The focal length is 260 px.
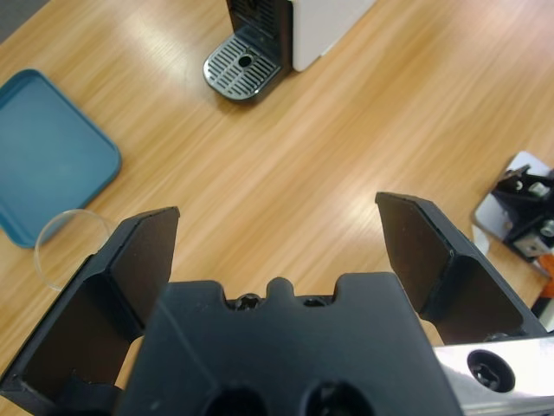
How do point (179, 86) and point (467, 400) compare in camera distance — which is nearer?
point (467, 400)

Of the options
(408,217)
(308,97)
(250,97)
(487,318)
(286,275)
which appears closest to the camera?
(487,318)

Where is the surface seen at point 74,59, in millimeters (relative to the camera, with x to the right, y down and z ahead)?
(-301, -239, 361)

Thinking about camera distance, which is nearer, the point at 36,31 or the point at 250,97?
the point at 250,97

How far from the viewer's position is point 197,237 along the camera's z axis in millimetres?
302

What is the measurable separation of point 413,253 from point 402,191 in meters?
0.231

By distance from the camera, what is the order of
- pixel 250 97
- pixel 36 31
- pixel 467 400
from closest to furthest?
pixel 467 400 < pixel 250 97 < pixel 36 31

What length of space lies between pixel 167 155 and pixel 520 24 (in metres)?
0.522

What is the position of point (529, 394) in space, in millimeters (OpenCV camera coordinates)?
(44, 30, 43)

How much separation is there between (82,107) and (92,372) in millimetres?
404

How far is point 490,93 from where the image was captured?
32.3 centimetres

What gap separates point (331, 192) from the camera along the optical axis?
1.004ft

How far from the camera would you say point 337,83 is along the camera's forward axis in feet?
1.097

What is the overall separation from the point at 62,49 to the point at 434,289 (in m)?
0.545

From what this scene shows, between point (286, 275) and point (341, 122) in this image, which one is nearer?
point (286, 275)

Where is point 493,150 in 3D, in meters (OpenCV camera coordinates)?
(0.256, -0.090, 0.308)

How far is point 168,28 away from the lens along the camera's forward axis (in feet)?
1.193

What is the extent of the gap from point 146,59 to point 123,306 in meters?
0.399

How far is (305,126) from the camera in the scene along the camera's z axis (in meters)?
0.324

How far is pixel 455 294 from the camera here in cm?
8.1

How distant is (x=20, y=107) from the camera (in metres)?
0.348

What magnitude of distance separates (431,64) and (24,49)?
595 mm

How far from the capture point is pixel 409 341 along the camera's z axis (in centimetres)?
4.6
